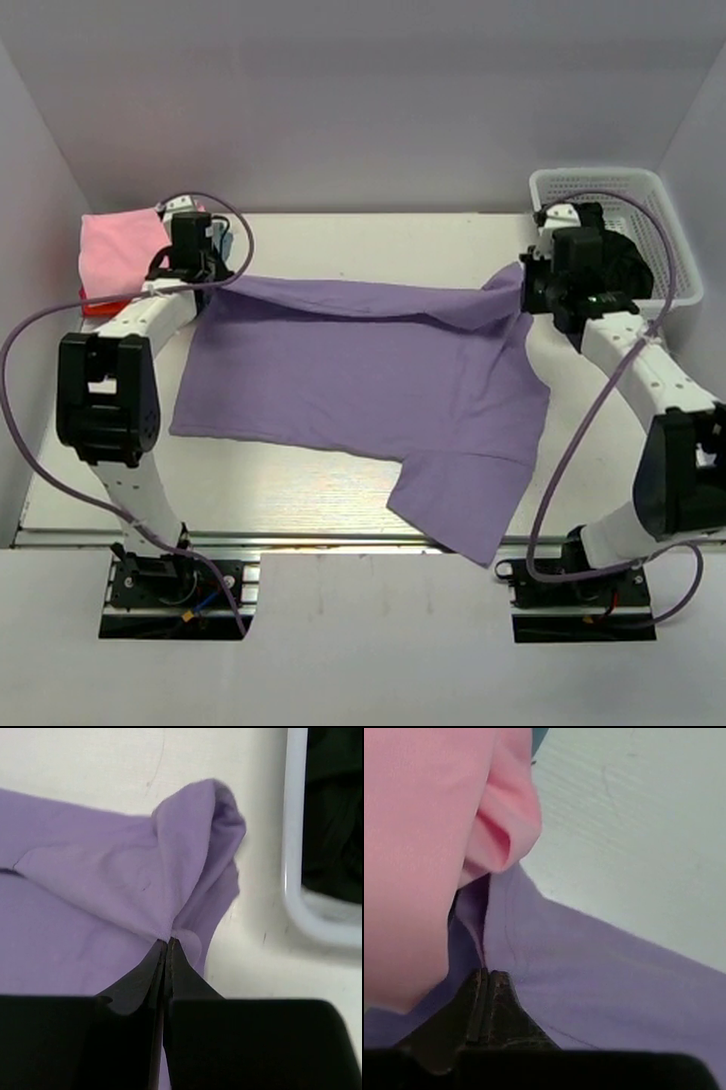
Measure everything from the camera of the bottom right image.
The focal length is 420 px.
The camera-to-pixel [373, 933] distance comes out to 12.4 centimeters.
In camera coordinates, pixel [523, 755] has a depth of 17.3 centimeters.
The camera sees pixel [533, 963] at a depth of 24.5 centimeters.
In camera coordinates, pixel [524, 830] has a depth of 16.3 centimeters.
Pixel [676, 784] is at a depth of 30.1 centimeters.
